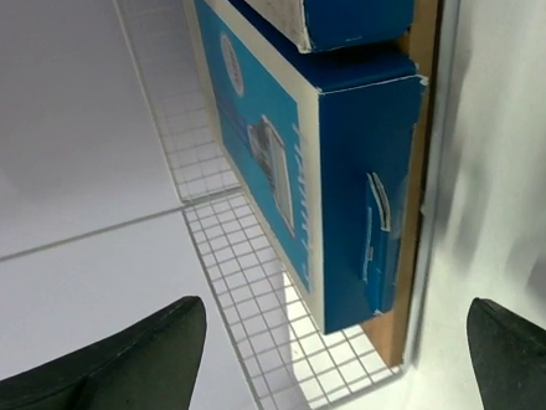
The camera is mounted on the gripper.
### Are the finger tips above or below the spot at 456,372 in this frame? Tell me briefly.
In the frame, the finger tips are above the spot at 456,372.

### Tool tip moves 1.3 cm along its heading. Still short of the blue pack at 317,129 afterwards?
yes

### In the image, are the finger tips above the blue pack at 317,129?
No.

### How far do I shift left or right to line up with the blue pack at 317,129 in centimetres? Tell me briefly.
Best guess: 0.3 cm to the left.

